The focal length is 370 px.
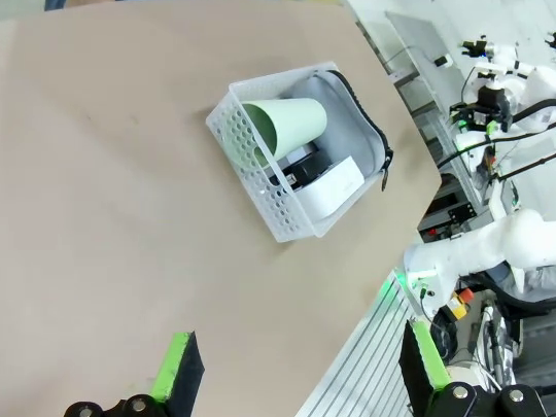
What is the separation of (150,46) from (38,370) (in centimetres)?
41.3

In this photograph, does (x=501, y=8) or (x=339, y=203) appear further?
(x=501, y=8)

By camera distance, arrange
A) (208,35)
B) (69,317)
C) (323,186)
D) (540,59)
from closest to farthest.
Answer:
(69,317) < (323,186) < (208,35) < (540,59)

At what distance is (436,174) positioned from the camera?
1.003m

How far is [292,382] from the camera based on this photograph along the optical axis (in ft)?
1.438

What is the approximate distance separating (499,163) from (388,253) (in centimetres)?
220.1

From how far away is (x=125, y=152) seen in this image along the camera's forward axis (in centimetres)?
38.5

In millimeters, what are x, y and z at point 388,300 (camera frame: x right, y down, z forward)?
(279, 228, 892)

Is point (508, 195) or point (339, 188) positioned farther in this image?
point (508, 195)

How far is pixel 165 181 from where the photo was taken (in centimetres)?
40.9

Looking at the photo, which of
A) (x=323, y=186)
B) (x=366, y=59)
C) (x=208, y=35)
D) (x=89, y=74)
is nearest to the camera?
(x=89, y=74)

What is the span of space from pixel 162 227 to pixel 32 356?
0.192 metres

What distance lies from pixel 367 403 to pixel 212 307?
20.74 inches

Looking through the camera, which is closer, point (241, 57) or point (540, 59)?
point (241, 57)

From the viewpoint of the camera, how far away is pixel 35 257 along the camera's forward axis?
28.7 cm

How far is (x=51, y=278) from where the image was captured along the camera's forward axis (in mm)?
292

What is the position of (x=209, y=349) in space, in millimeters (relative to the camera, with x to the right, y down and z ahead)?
(-74, 151, 378)

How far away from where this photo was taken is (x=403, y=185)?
82.4cm

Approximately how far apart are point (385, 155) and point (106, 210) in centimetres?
42.9

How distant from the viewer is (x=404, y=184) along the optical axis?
0.827 metres

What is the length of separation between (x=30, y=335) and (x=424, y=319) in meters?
0.960

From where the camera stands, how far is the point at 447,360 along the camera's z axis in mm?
1003

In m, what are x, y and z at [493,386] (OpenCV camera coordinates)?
(0.687, 0.555, 0.950)
